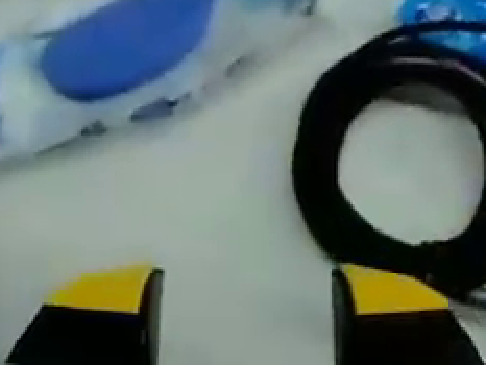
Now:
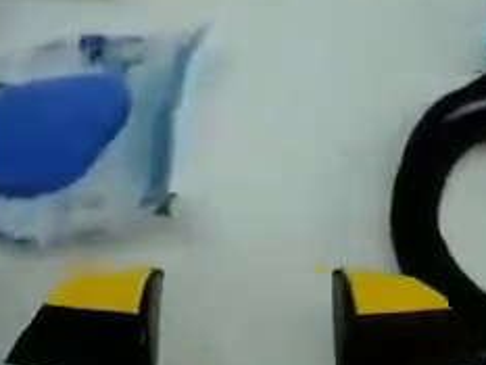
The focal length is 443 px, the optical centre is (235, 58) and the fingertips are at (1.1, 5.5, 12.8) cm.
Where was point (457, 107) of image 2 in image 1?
[356, 66]
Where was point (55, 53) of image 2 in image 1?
[11, 43]
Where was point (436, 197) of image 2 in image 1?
[337, 150]
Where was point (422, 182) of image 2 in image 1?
[322, 137]
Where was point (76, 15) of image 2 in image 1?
[33, 7]
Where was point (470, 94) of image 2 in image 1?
[369, 55]
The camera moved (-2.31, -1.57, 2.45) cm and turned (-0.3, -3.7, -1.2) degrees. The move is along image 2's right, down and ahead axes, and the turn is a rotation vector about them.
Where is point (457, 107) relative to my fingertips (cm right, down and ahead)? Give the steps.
In image 1: (356, 66)
Lens distortion: too large to triangulate
Estimated depth ≈ 16.0 cm
Right of the camera ≈ 8.8 cm
Down from the camera ≈ 1.9 cm
From the fingertips = (right, down, depth) - fingertips = (8.8, 1.9, 16.0) - (1.1, 5.5, 12.8) = (7.7, -3.6, 3.2) cm
Between the fingers? no
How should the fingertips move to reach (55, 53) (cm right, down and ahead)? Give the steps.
In image 1: (11, 43)
Lens distortion: too large to triangulate
Estimated depth ≈ 26.7 cm
Right of the camera ≈ -11.6 cm
Down from the camera ≈ -0.4 cm
From the fingertips = (right, down, depth) - fingertips = (-11.6, -0.4, 26.7) - (1.1, 5.5, 12.8) = (-12.7, -5.9, 13.9) cm
Between the fingers? no
